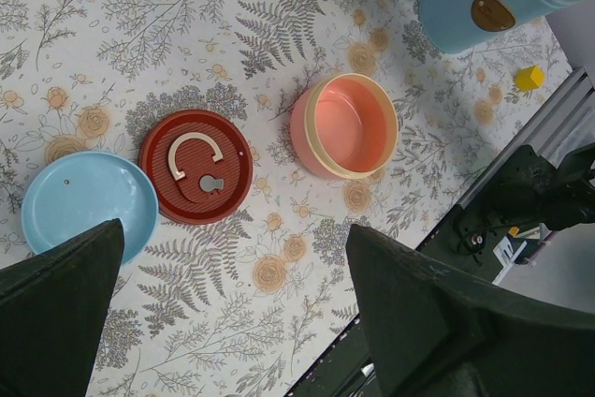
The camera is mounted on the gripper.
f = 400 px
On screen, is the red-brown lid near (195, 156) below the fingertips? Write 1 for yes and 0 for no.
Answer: 0
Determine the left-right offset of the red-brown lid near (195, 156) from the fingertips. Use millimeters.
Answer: left by 42 mm
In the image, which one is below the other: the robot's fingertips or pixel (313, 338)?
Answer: pixel (313, 338)
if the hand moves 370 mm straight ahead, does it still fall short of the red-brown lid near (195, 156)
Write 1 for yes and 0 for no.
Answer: 0
